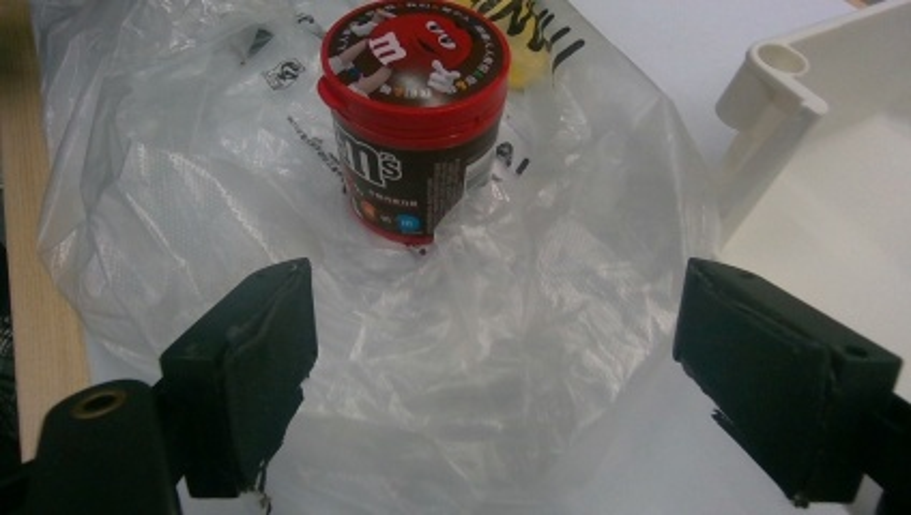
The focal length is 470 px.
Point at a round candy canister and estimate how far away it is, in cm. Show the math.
Pixel: (415, 54)
Endpoints: (334, 119), (497, 126)
Size in the image = sqrt((497 - 334)^2 + (126 - 119)^2) = 163 px
True size: about 5.5 cm
Distance from the camera = focal length * true size / size in the image = 470 * 5.5 / 163 = 15.9 cm
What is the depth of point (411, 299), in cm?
16.4
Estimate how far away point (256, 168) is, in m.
0.21
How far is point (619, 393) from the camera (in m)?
0.12
